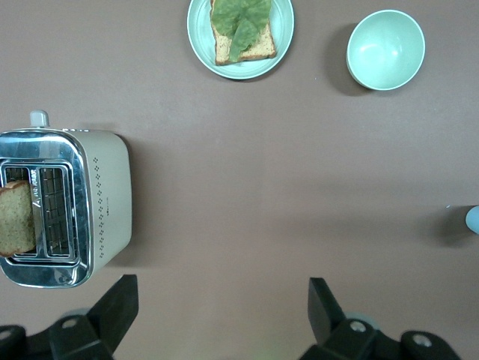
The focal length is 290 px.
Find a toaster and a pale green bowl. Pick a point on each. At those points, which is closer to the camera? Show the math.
Toaster: pixel (75, 169), depth ≈ 42.9 cm
Pale green bowl: pixel (386, 45), depth ≈ 54.2 cm
Depths: 42.9 < 54.2
Closer to the camera: toaster
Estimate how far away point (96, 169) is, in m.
0.459
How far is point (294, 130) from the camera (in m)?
0.584
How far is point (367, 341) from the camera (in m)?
0.098
